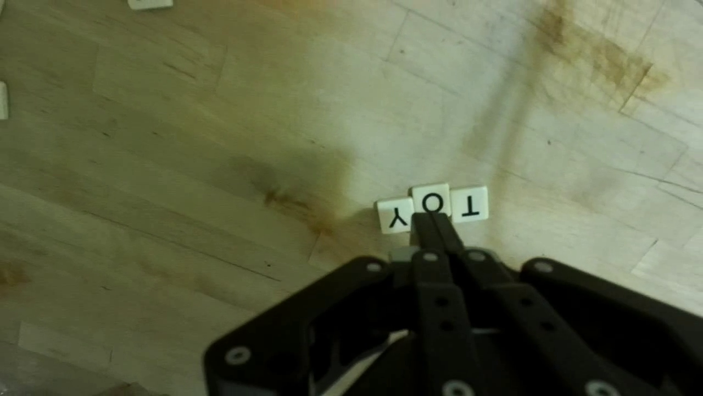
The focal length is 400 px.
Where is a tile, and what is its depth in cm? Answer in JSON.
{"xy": [469, 198], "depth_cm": 20.9}
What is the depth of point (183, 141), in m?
0.204
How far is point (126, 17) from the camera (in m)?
0.182
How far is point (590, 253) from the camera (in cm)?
22.0
